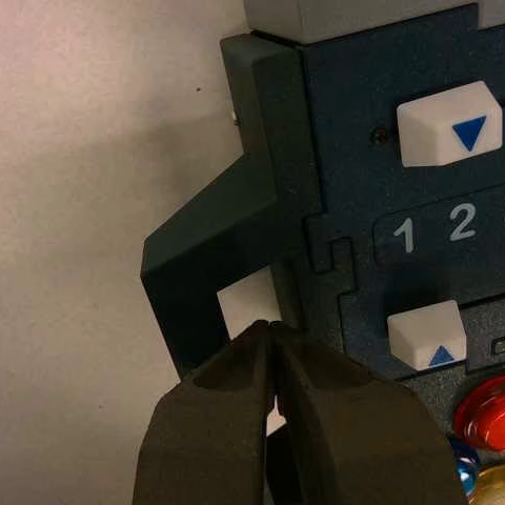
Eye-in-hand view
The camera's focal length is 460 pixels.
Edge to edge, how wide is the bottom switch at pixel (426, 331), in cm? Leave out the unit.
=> 1.9
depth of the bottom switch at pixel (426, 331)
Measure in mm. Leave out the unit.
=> 116
